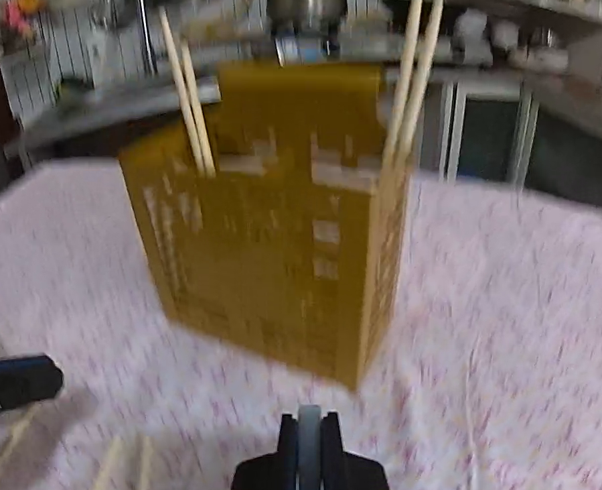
Estimate the true distance between point (x=300, y=225) and point (x=18, y=333). Use mm. Just the number. 271
Estimate the true distance between point (x=469, y=235) and point (x=1, y=320). Use mm. Just the number. 446
Estimate the true distance between point (x=482, y=180) and point (x=320, y=94). Use mm. Just the number. 1313
Tell me how far into the scene point (x=18, y=333) sits, measured from the camera. Use mm. Just the number. 288
Distance of point (x=300, y=225) from camera < 100 mm? Yes or no? No
